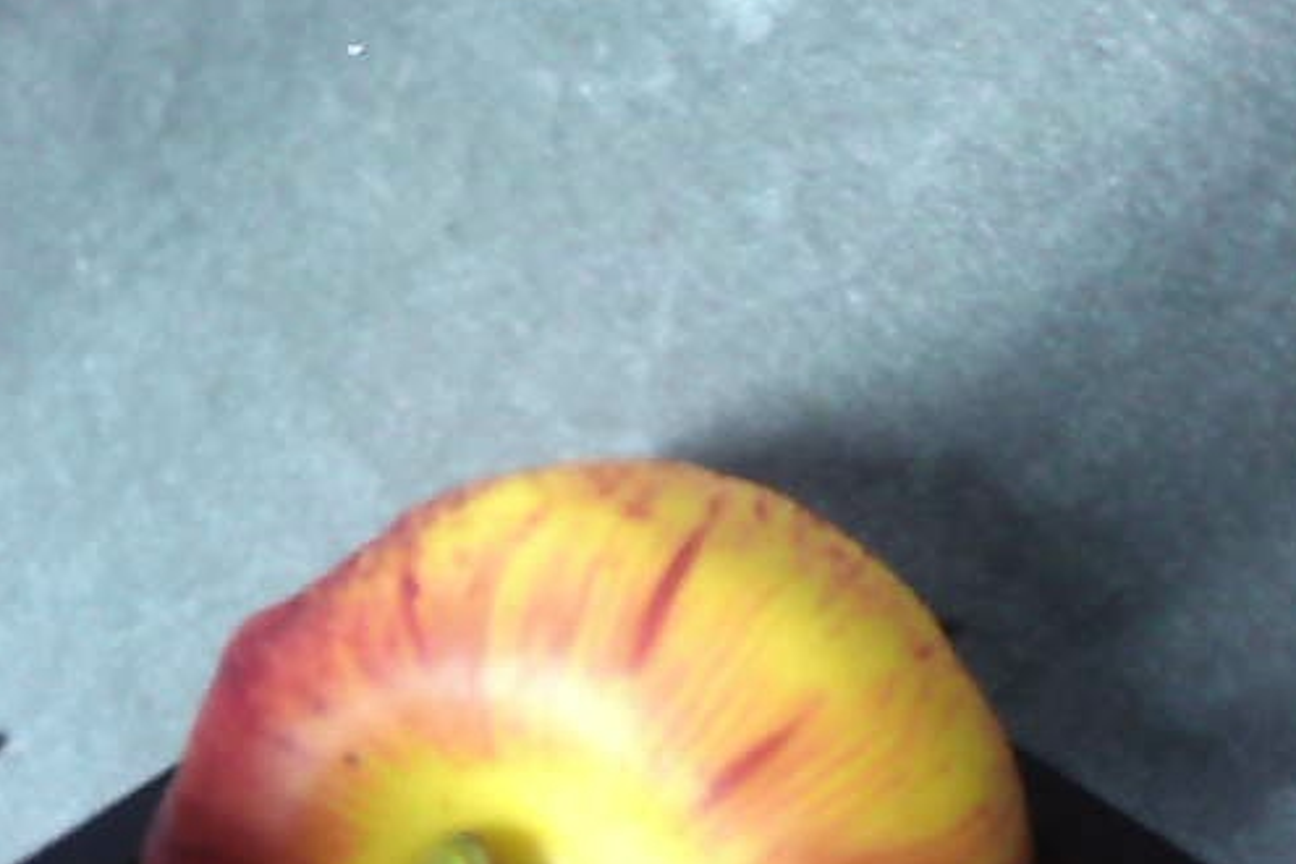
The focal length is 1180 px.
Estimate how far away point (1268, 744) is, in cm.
12.2
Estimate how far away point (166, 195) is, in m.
0.152
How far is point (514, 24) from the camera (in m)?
0.144
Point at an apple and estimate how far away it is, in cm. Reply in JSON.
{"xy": [606, 820], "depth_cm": 7.4}
